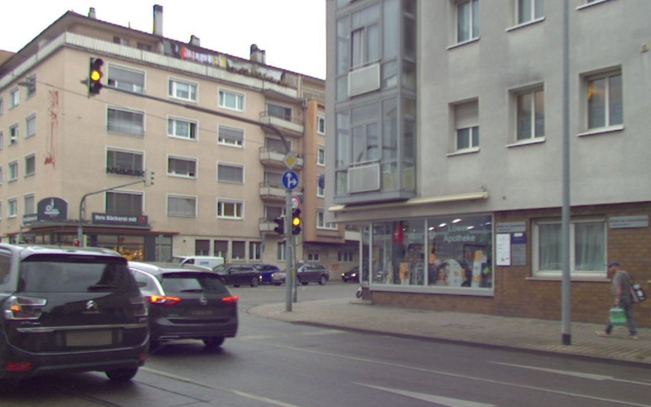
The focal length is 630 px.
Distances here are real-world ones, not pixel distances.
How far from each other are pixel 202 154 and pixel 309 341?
3702cm

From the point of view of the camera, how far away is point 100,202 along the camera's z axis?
4196 centimetres

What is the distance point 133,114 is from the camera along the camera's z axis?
44.2 meters

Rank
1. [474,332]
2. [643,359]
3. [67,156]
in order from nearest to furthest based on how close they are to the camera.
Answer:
[643,359] < [474,332] < [67,156]

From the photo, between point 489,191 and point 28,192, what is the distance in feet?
126

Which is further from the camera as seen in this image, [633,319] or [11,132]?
[11,132]

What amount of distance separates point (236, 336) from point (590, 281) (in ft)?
30.3

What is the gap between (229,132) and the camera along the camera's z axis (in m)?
49.7

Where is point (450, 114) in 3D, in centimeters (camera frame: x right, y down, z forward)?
(353, -243, 1806)

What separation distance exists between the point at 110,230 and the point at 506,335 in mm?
34358

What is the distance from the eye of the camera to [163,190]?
148ft

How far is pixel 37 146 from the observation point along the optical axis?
44.3 meters

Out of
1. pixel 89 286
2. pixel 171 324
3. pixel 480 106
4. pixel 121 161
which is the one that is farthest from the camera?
pixel 121 161

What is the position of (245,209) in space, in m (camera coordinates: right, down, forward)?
(-6.39, 0.47, 50.02)

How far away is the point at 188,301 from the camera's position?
30.4 feet

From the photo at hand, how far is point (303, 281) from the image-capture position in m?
40.5

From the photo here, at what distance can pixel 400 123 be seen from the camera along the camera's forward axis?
18.5 m

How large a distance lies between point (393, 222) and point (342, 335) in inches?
271

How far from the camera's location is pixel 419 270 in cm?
1908

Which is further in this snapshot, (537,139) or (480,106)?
(480,106)

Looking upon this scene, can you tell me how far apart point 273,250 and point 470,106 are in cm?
3547

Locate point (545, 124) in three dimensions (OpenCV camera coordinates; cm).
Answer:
(540, -187, 1573)

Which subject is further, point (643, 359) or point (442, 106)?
point (442, 106)
